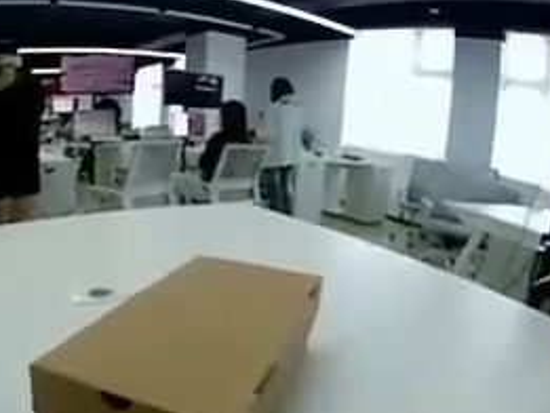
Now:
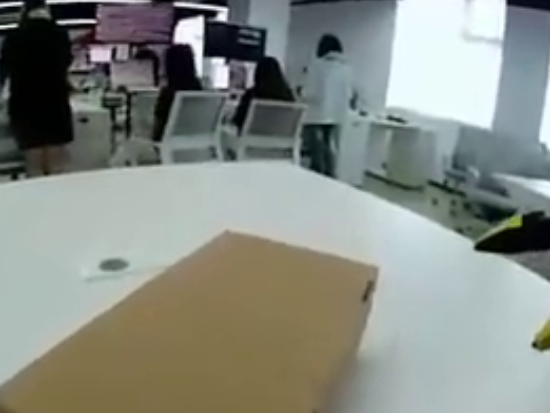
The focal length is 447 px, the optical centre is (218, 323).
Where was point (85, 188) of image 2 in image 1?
[64, 230]
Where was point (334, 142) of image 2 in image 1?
[291, 183]
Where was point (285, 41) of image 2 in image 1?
[241, 86]
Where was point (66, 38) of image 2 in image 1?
[39, 86]
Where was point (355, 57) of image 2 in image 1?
[307, 99]
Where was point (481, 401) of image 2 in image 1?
[421, 379]
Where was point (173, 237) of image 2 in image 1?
[149, 268]
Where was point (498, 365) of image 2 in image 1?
[436, 353]
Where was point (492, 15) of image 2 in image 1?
[441, 49]
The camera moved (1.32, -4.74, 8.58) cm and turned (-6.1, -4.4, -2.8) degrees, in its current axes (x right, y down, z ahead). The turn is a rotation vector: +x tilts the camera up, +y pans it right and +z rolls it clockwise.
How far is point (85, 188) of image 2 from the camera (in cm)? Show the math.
In image 1: (64, 230)
Lens distortion: too large to triangulate
Depth ≈ 89.7 cm
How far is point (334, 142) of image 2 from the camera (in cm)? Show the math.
In image 1: (291, 183)
Lens distortion: too large to triangulate
Depth ≈ 353.6 cm
